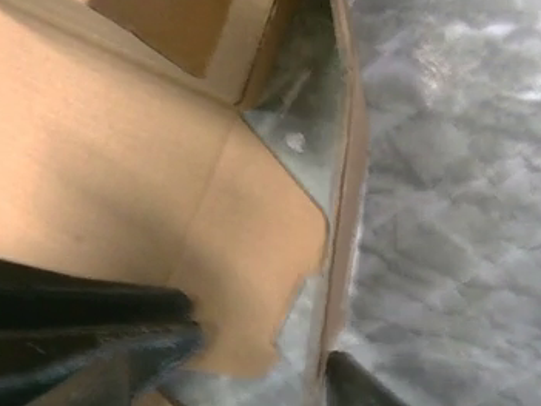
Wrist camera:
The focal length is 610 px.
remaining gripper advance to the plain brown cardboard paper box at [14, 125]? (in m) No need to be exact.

It's 0.11 m.

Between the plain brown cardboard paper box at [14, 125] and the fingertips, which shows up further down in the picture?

In the picture, the fingertips appear further down.

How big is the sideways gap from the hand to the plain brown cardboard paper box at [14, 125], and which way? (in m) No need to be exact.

Looks like 0.08 m left.

